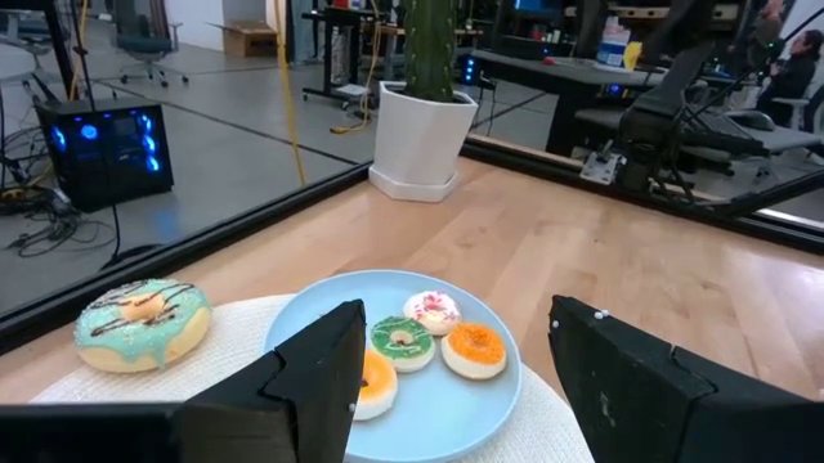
Query: In the camera view, which horizontal direction from the green-iced donut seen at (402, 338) is the gripper in?
Result: right
Query: Should the gripper be moved down or up in the picture so that it moves toward the green-iced donut?
Result: down
Query: Would the light blue plate seen at (451, 410) be close enough for the gripper if its fingertips can move just 280mm?
Result: yes
